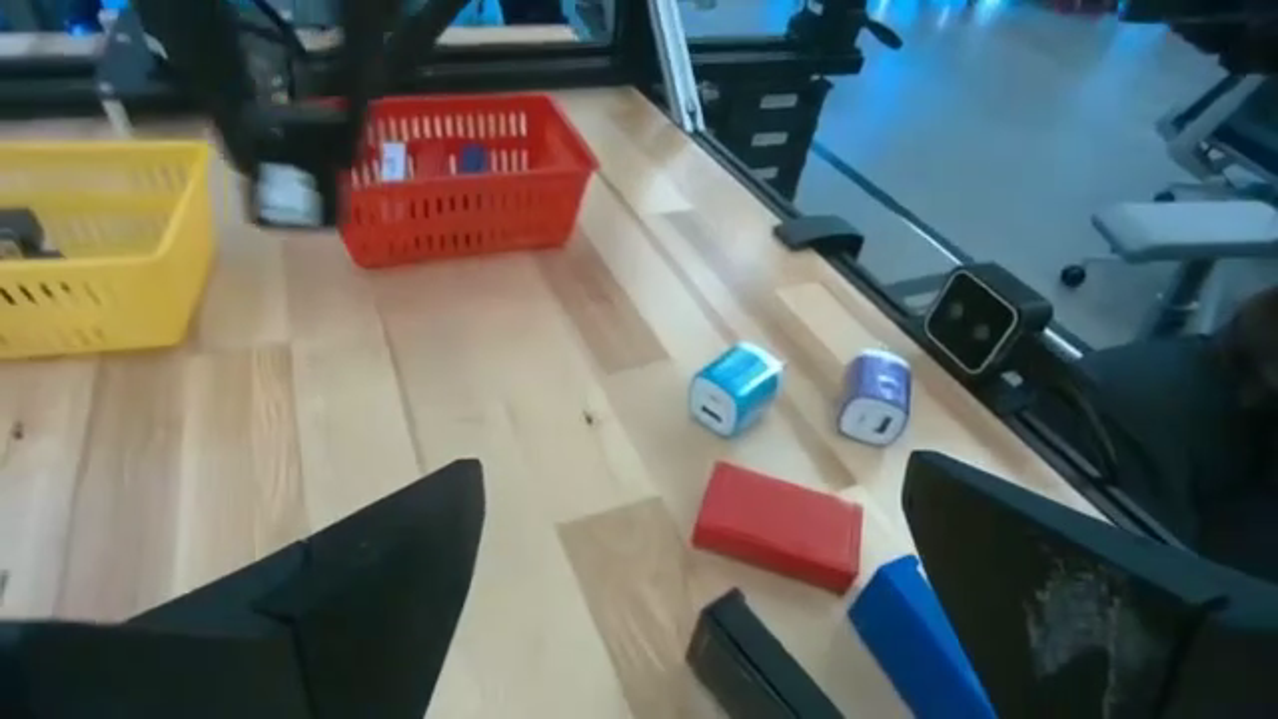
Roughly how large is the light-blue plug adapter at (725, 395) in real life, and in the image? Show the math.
Physical span: about 4.5 cm
Endpoints: (700, 421), (769, 352)
Apparent span = sqrt((769 - 700)^2 + (421 - 352)^2) = 98 px
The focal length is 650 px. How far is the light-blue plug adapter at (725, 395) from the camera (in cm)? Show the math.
Distance from the camera = focal length * physical span / apparent span = 650 * 4.5 / 98 = 29.8 cm
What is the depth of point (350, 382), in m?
0.301
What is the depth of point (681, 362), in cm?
33.6
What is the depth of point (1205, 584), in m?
0.062
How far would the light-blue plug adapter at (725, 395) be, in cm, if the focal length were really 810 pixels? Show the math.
Distance from the camera = focal length * physical span / apparent span = 810 * 4.5 / 98 = 37.2 cm
